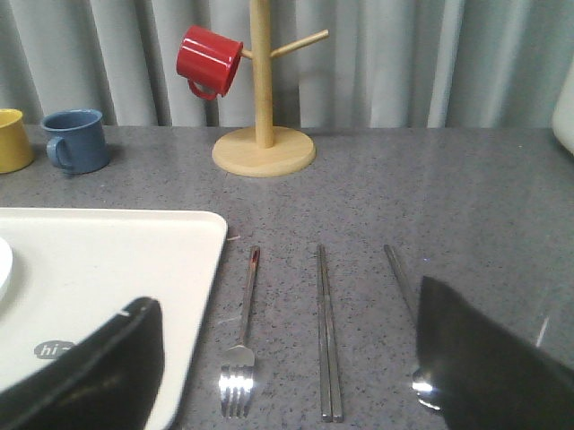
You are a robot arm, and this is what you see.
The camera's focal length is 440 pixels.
<question>Left or right: which way does the tray located at [84, 262] travel to reach the fork handle located at [254, 259] in this shot?
1: left
2: right</question>
<answer>2</answer>
<question>Does pushing the gripper 72 cm ahead make its fingertips undershoot the tray located at [84, 262]?
1: Yes
2: No</question>
<answer>2</answer>
